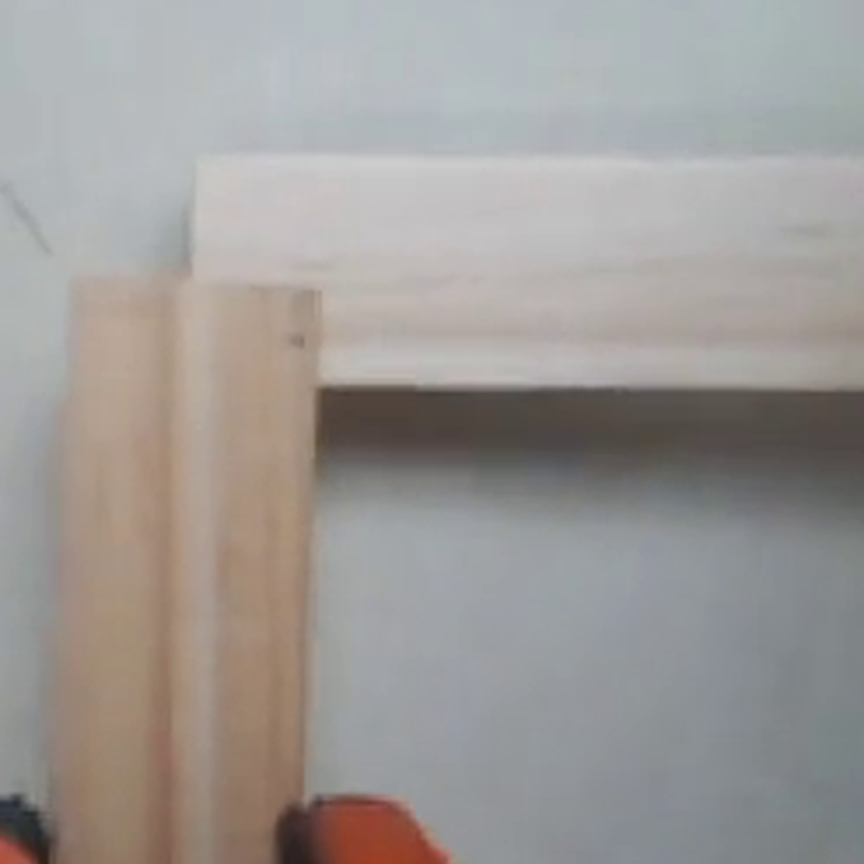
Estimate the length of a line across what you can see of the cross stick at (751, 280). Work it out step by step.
Real span ~ 1.6 cm
Endpoints: (750, 390), (753, 159)
Span in the image = sqrt((753 - 750)**2 + (390 - 159)**2) = 231 px
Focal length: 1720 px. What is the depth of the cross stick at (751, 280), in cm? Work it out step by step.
Depth = focal length * real span / span in the image = 1720 * 1.6 / 231 = 11.9 cm
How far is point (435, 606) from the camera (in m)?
0.140
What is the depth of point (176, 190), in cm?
13.8
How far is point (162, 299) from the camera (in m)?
0.111
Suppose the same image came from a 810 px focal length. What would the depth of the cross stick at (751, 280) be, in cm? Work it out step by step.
Depth = focal length * real span / span in the image = 810 * 1.6 / 231 = 5.6 cm
